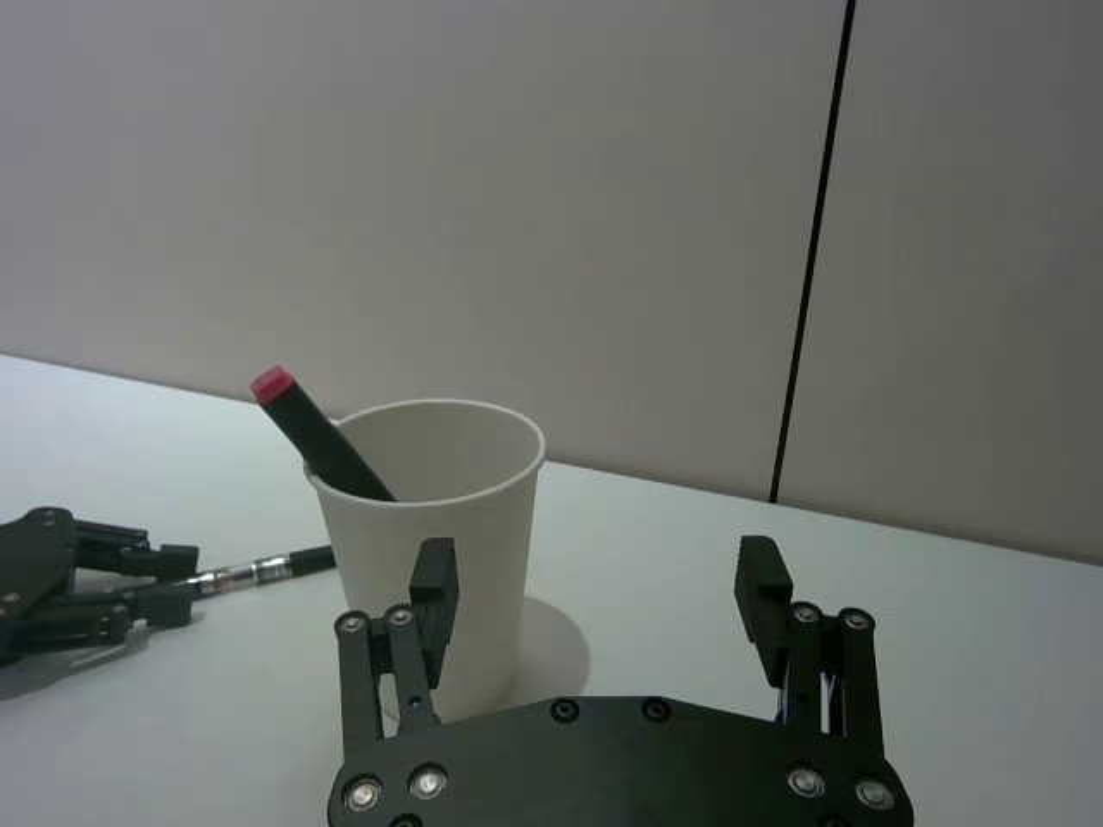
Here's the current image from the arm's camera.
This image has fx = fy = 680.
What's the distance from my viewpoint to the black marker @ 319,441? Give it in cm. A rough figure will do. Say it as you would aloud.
twenty-three centimetres

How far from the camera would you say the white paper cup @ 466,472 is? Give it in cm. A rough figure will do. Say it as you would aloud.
thirty centimetres

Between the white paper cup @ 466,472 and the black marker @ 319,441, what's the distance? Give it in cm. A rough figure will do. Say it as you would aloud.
eight centimetres

